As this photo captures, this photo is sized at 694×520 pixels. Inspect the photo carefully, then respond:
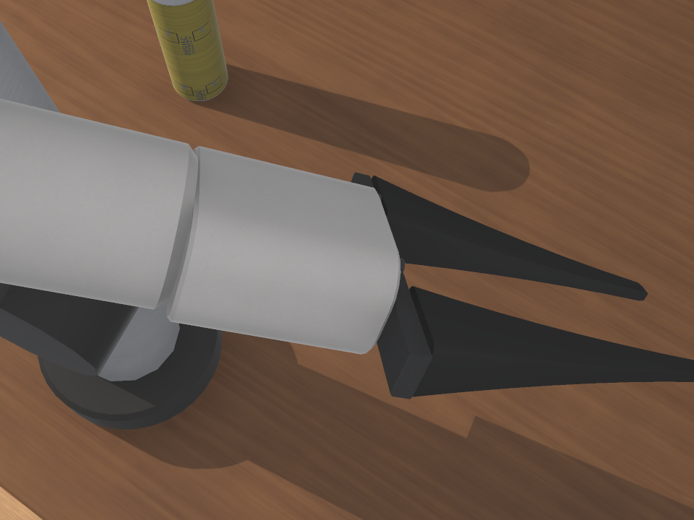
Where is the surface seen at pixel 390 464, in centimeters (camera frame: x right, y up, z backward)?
(3.3, -15.6, -60.3)

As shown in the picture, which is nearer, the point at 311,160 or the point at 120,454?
the point at 120,454

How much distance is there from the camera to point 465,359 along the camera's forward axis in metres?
0.19

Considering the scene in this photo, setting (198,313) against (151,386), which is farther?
(151,386)

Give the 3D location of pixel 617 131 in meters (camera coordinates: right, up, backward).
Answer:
(0.252, 0.120, -0.734)

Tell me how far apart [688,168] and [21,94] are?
1.923 ft

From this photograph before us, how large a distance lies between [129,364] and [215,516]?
0.430ft

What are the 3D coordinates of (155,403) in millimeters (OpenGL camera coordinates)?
(-142, -107, -586)

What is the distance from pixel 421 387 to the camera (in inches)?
7.67

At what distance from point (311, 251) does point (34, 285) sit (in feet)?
0.22

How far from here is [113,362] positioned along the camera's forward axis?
1.812 ft

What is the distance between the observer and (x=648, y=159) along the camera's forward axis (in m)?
0.72

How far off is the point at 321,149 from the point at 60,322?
35.3cm

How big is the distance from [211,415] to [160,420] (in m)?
0.04

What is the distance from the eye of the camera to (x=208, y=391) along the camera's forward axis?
626 mm

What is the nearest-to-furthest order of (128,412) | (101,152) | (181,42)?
1. (101,152)
2. (128,412)
3. (181,42)

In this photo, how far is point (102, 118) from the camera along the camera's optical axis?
73.5 centimetres

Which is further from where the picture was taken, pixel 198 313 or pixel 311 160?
pixel 311 160

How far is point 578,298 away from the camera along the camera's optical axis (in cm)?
66.2

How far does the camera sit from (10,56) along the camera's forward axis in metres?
0.34

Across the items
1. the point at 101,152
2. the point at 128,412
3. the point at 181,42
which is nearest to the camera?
the point at 101,152

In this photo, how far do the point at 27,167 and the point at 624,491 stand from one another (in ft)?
1.77

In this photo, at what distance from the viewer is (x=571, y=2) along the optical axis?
0.80m
